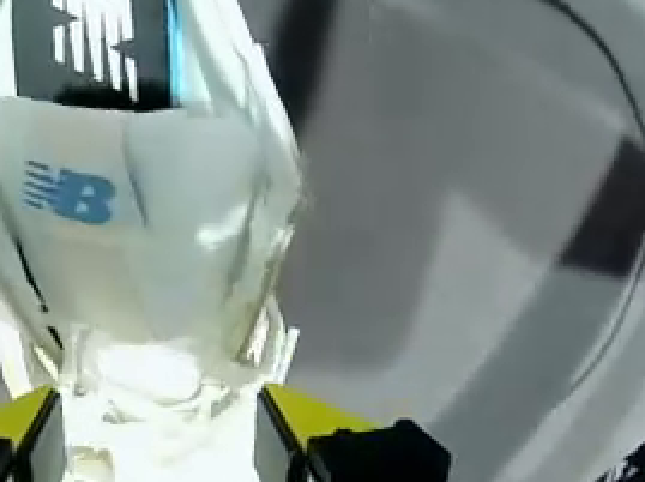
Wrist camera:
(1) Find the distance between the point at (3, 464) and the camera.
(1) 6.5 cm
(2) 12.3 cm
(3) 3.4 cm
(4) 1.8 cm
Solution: (1)
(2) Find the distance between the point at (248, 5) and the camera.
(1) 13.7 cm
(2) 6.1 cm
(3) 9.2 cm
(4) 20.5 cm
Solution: (4)
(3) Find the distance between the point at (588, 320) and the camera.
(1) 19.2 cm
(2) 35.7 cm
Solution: (2)
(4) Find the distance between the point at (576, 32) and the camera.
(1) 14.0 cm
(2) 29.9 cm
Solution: (2)
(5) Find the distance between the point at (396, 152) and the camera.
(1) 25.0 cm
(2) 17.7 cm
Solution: (1)
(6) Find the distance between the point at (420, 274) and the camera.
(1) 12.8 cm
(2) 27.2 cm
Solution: (2)
